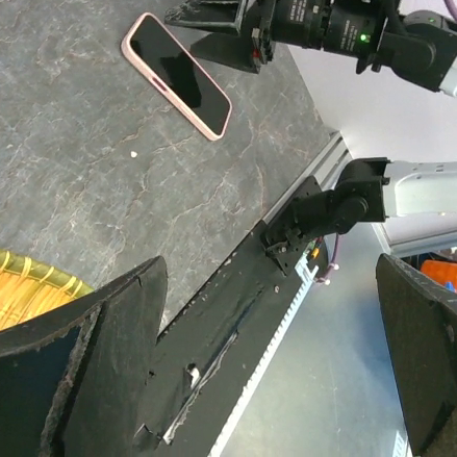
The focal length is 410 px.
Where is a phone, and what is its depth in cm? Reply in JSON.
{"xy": [150, 46], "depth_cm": 44.9}
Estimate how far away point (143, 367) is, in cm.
12.1
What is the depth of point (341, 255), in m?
0.713
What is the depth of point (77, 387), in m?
0.082
